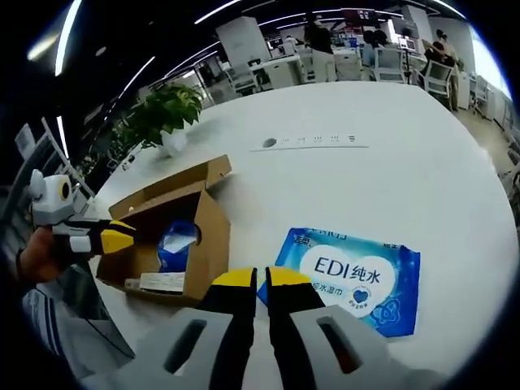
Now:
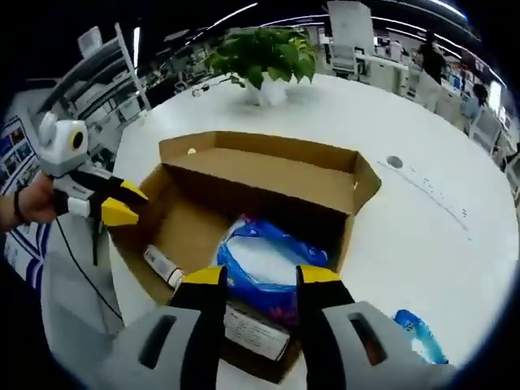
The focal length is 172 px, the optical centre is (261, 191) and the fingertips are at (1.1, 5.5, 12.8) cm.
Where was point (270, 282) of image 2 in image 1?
[181, 249]
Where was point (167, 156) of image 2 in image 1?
[117, 217]
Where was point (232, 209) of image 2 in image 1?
[161, 229]
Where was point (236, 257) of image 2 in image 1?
[164, 248]
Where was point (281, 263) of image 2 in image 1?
[184, 237]
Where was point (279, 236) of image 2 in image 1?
[180, 224]
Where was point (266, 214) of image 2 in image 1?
[176, 219]
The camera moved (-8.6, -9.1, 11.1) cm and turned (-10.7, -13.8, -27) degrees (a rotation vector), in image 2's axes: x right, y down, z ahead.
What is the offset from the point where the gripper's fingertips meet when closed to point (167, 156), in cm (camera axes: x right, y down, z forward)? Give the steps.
Match in image 1: (117, 217)
Lens distortion: too large to triangulate
Depth by eye ~ 26.5 cm
Right of the camera ~ -16.4 cm
Down from the camera ~ -6.2 cm
From the fingertips = (right, down, depth) - fingertips = (-16.4, -6.2, 26.5) - (1.1, 5.5, 12.8) = (-17.5, -11.7, 13.7) cm
Would the fingertips close on that exact spot? no
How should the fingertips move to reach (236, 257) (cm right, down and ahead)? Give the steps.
Match in image 1: (164, 248)
Lens distortion: noticeable, but triangulation still works here
Corrected for the turn = (164, 248) rotated by (10.7, 13.8, 27) degrees = (207, 176)
Disparity in y = 176 - 257 = -81 px
Pixels from centre = 176 - 191 = -15 px
Depth = (focal length * move down - pixels from centre * move ahead) / disparity = (172 * (-9.1) - (-15) * 11.1) / (-81) = (-1565.2 - (-166.5)) / (-81) = -1398.7 / (-81) = 17.3 cm
Right of the camera ~ -2.7 cm
Down from the camera ~ 7.1 cm
From the fingertips = (right, down, depth) - fingertips = (-2.7, 7.1, 17.3) - (1.1, 5.5, 12.8) = (-3.8, 1.6, 4.5) cm
Would the fingertips close on that exact spot? no
